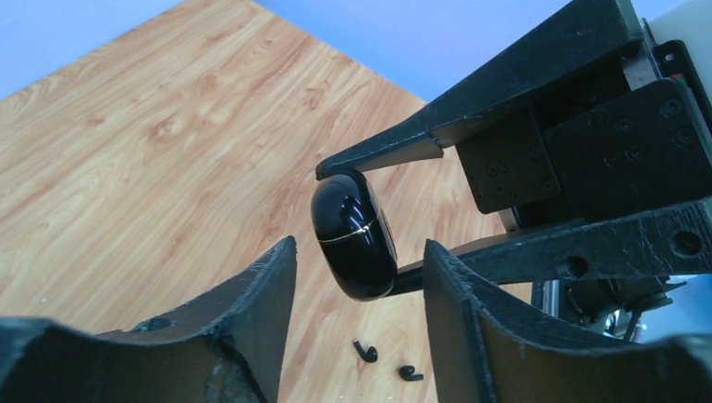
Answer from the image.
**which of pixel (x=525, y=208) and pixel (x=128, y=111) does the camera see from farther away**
Pixel (x=128, y=111).

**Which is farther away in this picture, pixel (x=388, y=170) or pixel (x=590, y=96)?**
Pixel (x=388, y=170).

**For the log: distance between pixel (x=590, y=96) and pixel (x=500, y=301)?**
About 10.2 cm.

